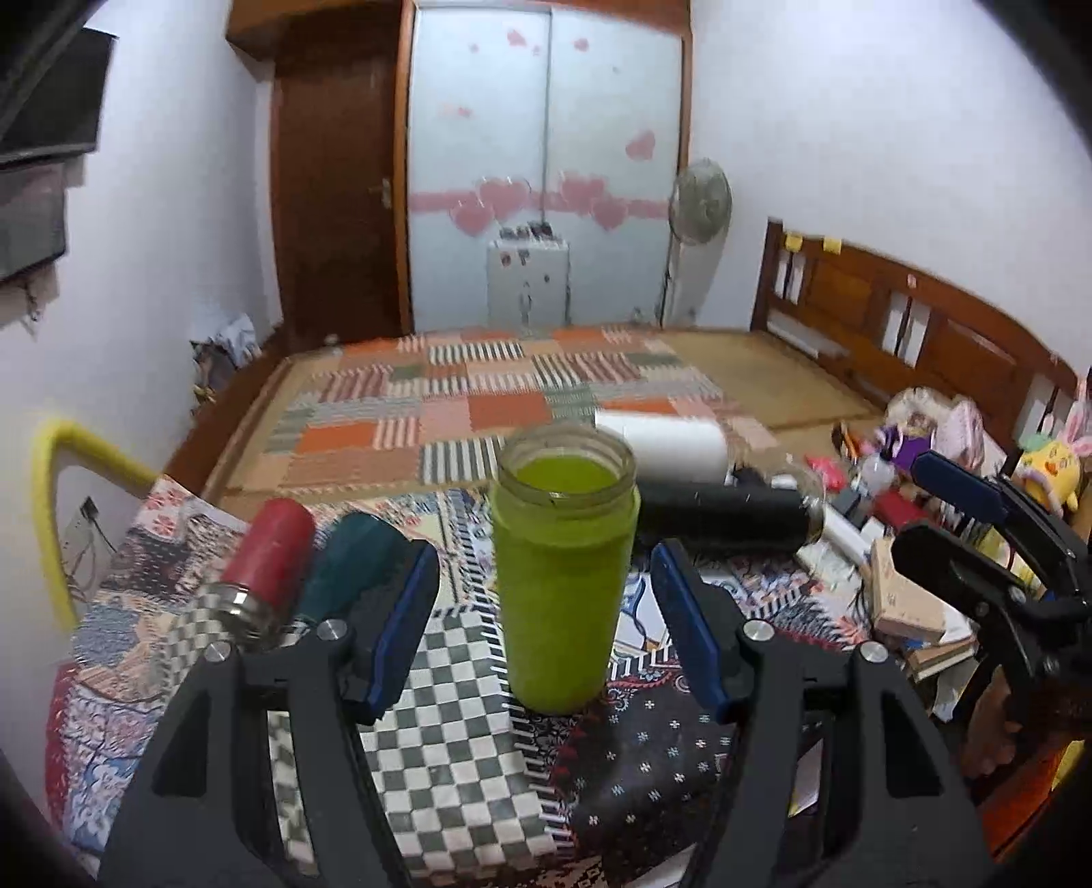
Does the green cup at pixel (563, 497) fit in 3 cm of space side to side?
Nope.

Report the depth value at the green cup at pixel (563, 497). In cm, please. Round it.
14

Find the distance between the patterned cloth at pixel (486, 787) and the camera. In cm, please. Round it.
18

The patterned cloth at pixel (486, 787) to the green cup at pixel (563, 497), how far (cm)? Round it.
19

